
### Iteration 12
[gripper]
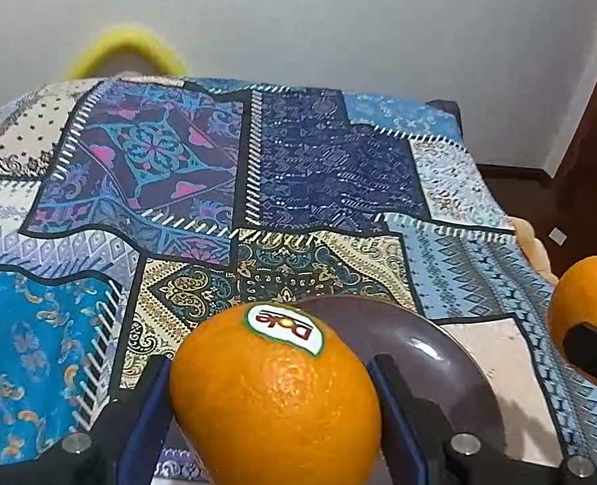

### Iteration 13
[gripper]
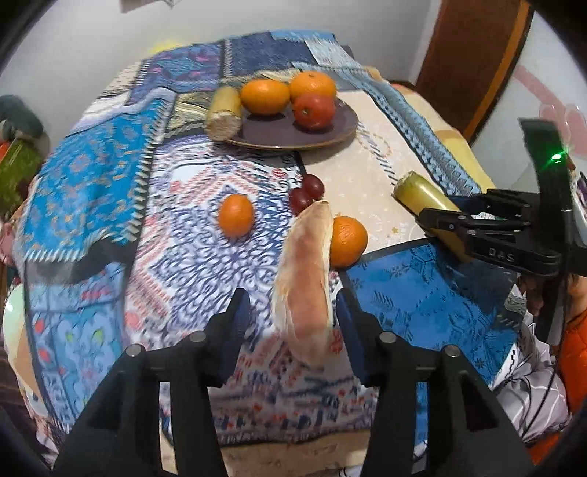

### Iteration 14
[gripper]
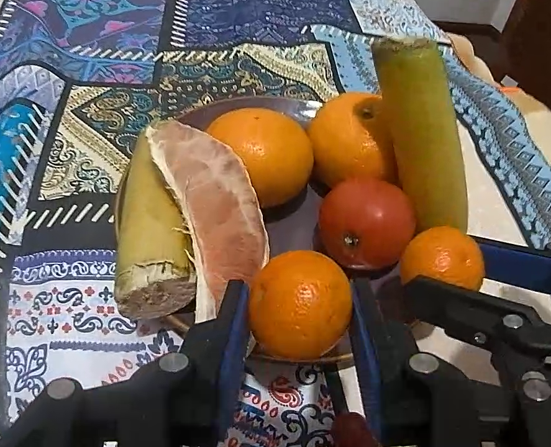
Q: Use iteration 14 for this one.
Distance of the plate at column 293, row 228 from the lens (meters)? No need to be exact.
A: 0.22 m
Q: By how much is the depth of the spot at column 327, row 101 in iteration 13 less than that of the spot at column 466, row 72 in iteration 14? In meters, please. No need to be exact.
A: 0.15 m
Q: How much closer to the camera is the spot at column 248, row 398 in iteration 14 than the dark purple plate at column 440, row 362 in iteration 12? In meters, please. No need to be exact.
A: 0.12 m
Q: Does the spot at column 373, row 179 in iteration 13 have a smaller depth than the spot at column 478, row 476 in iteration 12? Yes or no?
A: No
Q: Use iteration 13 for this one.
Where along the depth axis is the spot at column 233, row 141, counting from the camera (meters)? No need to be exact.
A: 0.20 m
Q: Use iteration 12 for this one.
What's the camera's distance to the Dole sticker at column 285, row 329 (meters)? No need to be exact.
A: 0.10 m
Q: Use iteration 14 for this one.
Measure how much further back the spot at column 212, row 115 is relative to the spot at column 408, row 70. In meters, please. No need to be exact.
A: 0.09 m
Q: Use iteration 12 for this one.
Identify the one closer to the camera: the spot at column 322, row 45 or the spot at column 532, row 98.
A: The spot at column 322, row 45
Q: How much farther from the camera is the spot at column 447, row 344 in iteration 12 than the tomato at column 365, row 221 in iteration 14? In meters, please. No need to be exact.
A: 0.11 m
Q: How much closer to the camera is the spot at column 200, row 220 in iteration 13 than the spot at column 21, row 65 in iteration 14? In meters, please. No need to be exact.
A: 0.05 m
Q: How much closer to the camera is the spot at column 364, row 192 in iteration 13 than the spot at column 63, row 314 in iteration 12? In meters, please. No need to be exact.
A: 0.03 m
